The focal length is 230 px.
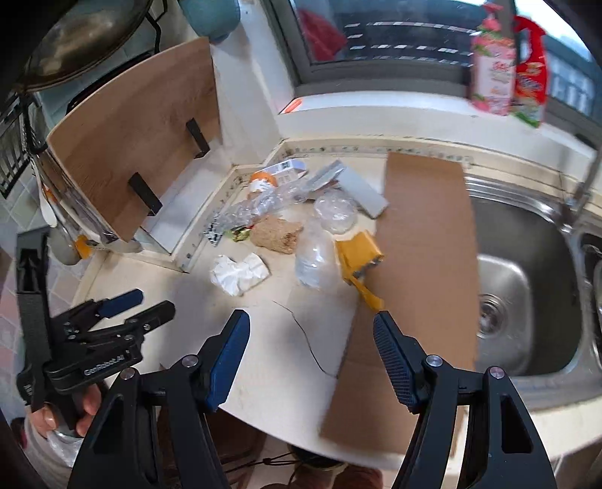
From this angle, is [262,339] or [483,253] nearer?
[262,339]

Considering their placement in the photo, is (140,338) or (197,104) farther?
(197,104)

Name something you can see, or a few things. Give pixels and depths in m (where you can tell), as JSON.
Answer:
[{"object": "flat brown cardboard sheet", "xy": [425, 233], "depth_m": 0.319}, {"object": "steel sink", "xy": [527, 263]}, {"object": "clear crushed plastic bottle", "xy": [314, 259]}, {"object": "wooden cutting board", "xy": [131, 138], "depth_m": 0.215}, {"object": "orange-and-white round container", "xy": [261, 180], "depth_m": 0.418}]

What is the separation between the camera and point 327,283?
323 millimetres

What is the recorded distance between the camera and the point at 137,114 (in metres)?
0.20

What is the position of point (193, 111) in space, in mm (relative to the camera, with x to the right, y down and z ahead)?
(-199, -251, 311)

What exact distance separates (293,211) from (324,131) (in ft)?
0.69

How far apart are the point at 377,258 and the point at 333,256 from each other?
0.07 m

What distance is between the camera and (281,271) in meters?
0.35

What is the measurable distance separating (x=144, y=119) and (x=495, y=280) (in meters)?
0.76

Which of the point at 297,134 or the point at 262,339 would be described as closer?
the point at 262,339

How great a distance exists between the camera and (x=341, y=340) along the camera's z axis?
10.90 inches

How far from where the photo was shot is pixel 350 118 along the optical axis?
0.42 m

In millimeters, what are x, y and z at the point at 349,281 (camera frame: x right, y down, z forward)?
(52, 32, 308)

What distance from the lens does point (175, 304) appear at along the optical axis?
377mm

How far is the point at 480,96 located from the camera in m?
0.29

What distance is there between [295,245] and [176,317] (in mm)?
250

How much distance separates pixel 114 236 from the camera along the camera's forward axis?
35.8cm
